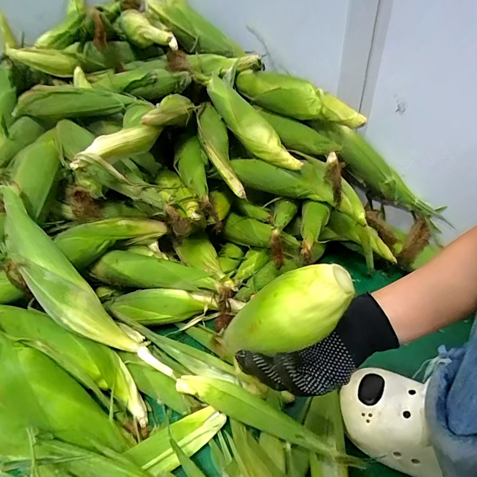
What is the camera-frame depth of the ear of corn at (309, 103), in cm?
59.9
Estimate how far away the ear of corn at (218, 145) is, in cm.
64.0
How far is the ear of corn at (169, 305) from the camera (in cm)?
58.1
